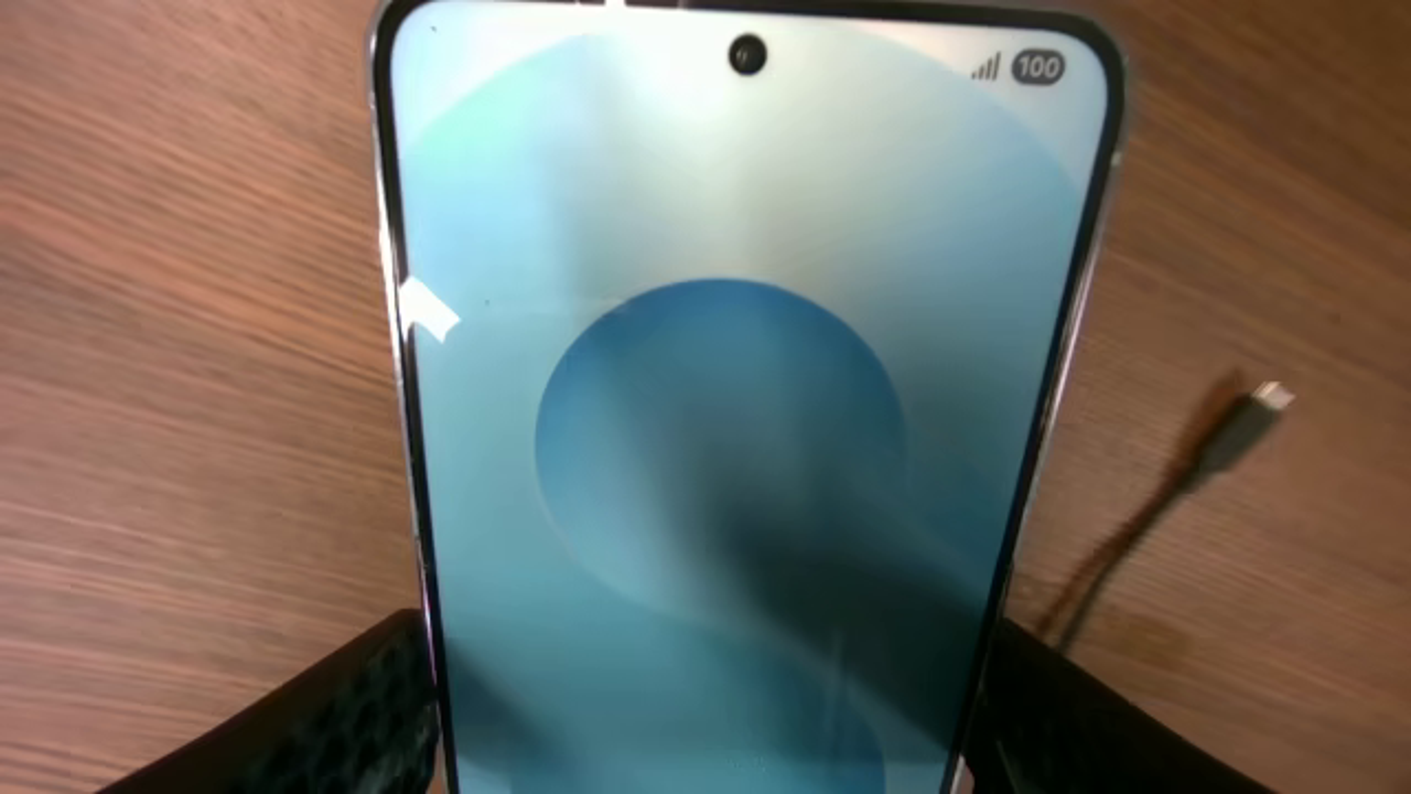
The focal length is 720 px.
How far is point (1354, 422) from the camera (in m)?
0.23
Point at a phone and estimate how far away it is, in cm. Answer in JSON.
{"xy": [741, 206], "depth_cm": 6.8}
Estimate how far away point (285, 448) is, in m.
0.18
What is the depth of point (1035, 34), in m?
0.06
